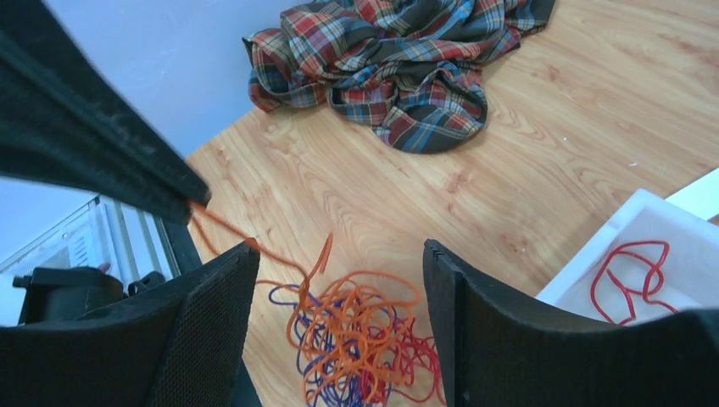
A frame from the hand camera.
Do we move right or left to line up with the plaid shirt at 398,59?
right
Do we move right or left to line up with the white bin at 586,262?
right
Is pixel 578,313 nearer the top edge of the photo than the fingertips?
no
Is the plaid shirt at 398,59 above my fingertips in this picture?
yes
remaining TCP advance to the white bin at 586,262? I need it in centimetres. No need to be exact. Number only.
4
